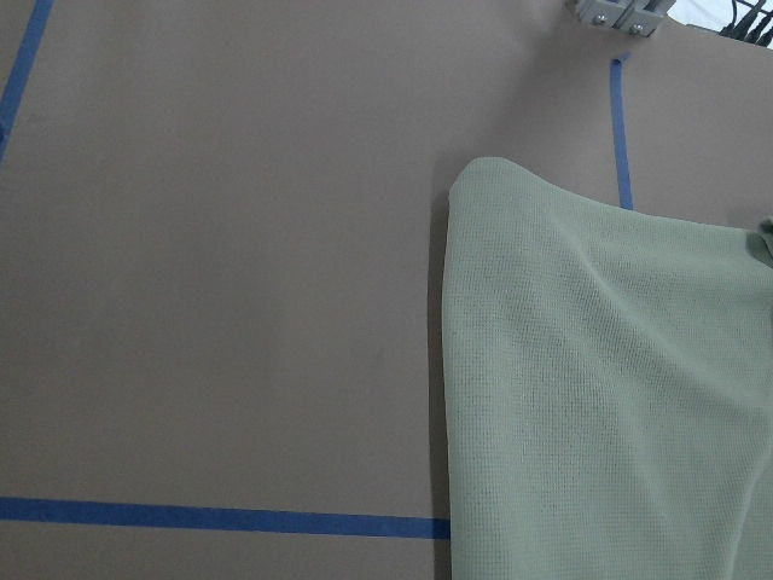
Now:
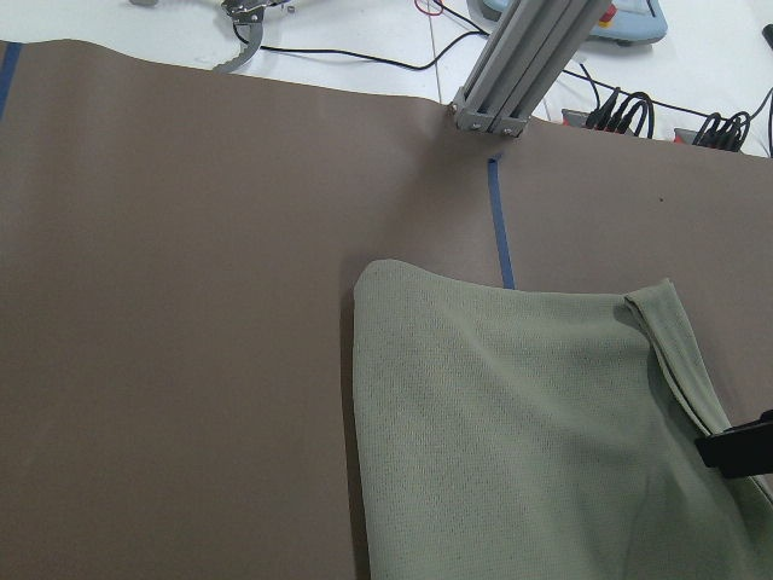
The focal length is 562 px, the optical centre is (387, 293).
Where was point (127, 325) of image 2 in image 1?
[193, 203]
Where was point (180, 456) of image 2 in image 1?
[245, 354]
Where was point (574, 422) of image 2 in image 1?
[694, 368]
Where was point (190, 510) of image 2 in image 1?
[253, 416]
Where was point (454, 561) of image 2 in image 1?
[548, 508]
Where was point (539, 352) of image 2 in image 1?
[658, 285]
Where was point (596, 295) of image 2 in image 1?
[727, 228]
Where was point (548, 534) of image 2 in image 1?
[657, 491]
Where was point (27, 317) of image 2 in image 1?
[83, 182]
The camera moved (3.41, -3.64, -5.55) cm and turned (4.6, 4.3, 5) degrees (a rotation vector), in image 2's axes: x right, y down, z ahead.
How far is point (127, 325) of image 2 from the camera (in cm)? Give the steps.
Match in image 1: (193, 203)
Lens distortion: small
Corrected for the turn = (193, 203) rotated by (-4.6, -4.3, -5) degrees = (141, 266)
Shift in y = 266 - 325 = -59 px
Pixels from centre = 266 - 293 = -27 px
Depth = (focal length × move down - pixels from centre × move ahead) / shift = (562 × (-3.64) - (-27) × (-5.55)) / (-59) = (-2045.68 - 149.85) / (-59) = -2195.53 / (-59) = 37.2 cm
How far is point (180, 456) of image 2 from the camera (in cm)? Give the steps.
Match in image 1: (245, 354)
Lens distortion: small
Corrected for the turn = (245, 354) rotated by (-4.6, -4.3, -5) degrees = (205, 417)
Shift in y = 417 - 456 = -39 px
Pixels from centre = 417 - 293 = 124 px
Depth = (focal length × move down - pixels from centre × move ahead) / shift = (562 × (-3.64) - 124 × (-5.55)) / (-39) = (-2045.68 - (-688.2)) / (-39) = -1357.48 / (-39) = 34.8 cm
